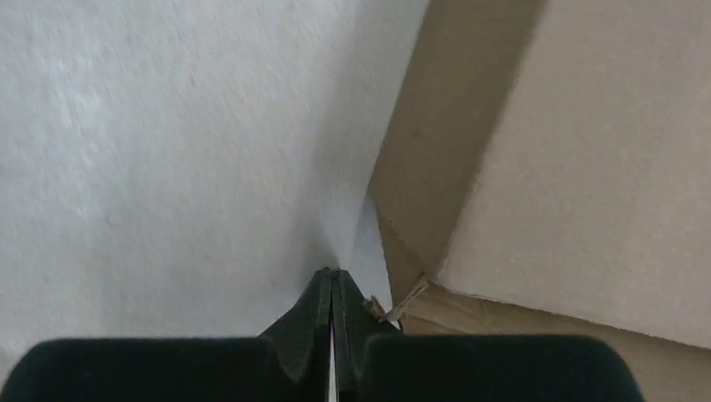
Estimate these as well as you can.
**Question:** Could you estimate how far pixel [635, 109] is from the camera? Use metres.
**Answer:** approx. 0.084 metres

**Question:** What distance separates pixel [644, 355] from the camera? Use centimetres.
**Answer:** approx. 10.5 centimetres

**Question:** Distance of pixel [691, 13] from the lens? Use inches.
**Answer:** approx. 3.2 inches

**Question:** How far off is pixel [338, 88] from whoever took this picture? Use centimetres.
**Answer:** approx. 13.7 centimetres

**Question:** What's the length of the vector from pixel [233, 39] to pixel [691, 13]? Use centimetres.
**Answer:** approx. 10.5 centimetres

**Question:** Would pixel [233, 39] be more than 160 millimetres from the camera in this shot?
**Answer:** no

